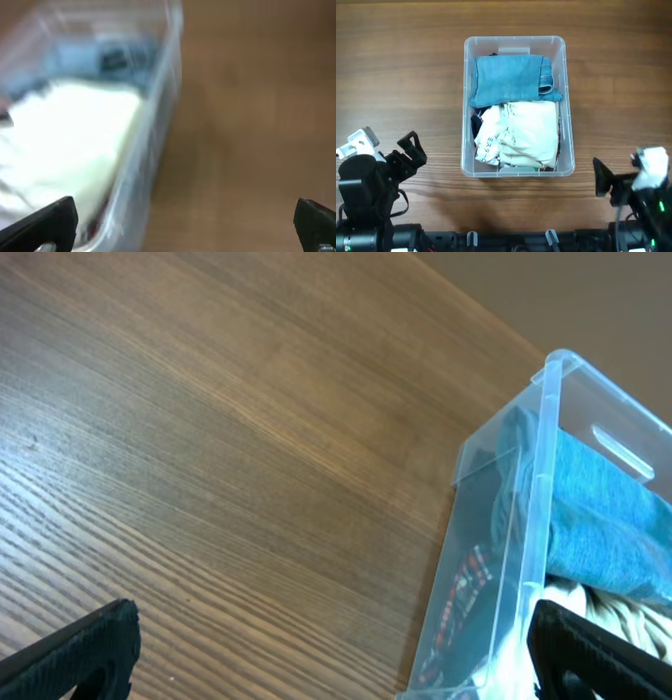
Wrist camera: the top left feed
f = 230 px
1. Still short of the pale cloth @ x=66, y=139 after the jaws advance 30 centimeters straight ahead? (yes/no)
No
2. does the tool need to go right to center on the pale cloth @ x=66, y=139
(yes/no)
No
